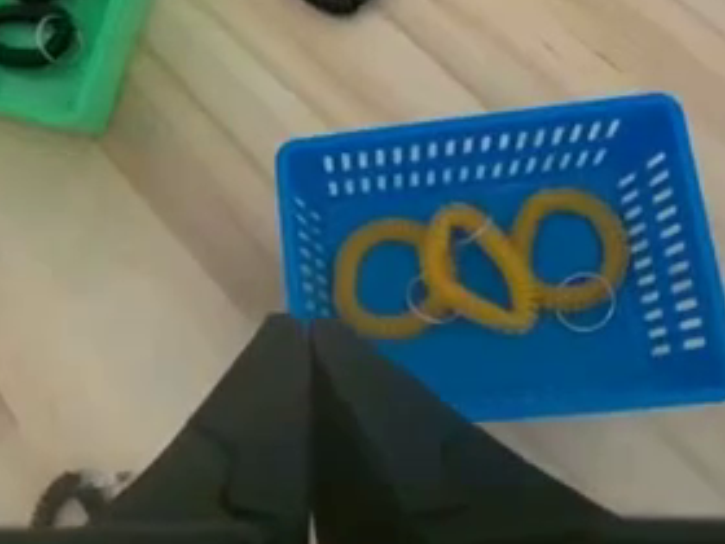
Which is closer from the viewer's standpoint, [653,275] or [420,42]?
[653,275]

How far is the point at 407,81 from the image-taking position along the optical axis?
1.303 feet

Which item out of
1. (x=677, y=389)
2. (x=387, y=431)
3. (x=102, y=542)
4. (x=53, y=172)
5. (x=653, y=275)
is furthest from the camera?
(x=53, y=172)

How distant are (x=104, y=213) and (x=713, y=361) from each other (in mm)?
262

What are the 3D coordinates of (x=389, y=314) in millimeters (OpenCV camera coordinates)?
(10, 18, 374)

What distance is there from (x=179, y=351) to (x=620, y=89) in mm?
232

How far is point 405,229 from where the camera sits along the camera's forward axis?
375 millimetres

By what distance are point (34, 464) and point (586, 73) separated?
30.8 cm

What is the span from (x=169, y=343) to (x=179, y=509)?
32.8 centimetres

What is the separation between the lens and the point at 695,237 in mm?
327

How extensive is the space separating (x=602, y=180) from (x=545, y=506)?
0.332 m

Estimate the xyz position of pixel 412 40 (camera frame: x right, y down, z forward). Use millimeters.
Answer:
(23, -111, 401)

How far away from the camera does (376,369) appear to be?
90mm

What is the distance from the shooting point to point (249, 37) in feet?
1.324

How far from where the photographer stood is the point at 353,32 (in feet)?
1.321

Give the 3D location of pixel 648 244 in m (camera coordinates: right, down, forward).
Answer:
(0.113, -0.012, 0.361)

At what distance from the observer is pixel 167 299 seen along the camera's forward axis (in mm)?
381

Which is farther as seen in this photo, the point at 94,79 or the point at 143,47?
the point at 143,47

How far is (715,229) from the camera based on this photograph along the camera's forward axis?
0.383m

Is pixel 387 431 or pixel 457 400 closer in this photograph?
pixel 387 431

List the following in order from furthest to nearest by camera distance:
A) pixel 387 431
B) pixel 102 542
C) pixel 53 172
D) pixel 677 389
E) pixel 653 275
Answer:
pixel 53 172 > pixel 653 275 > pixel 677 389 > pixel 387 431 > pixel 102 542

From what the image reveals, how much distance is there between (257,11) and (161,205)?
0.356ft

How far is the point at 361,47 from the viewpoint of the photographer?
401mm
